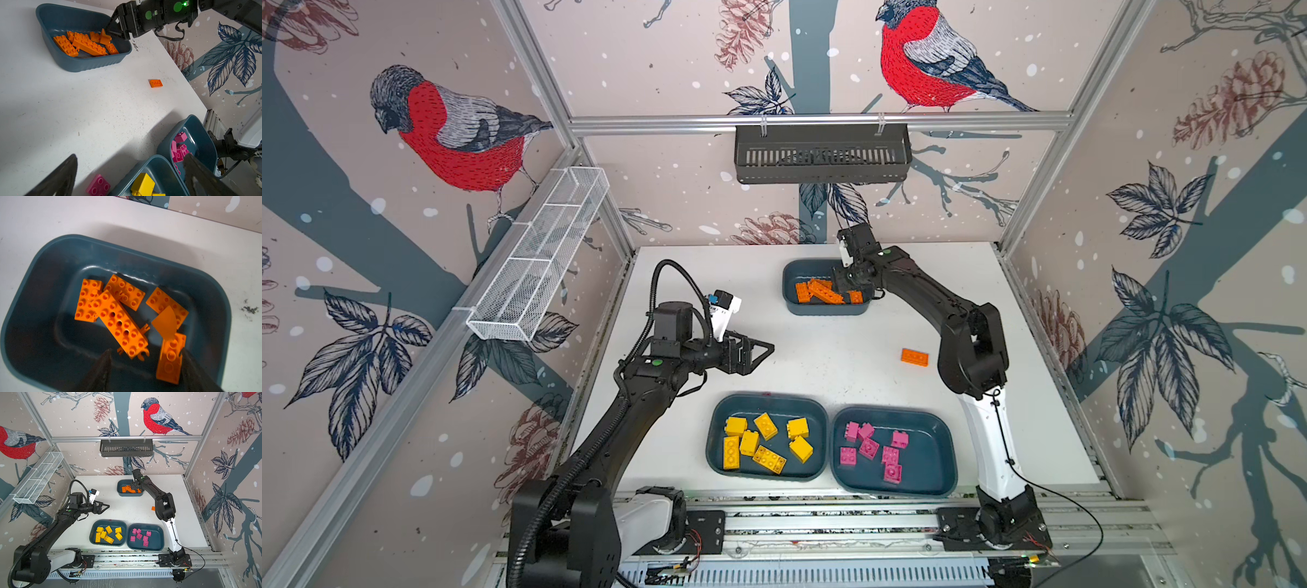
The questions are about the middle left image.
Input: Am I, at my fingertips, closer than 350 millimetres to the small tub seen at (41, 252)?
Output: yes
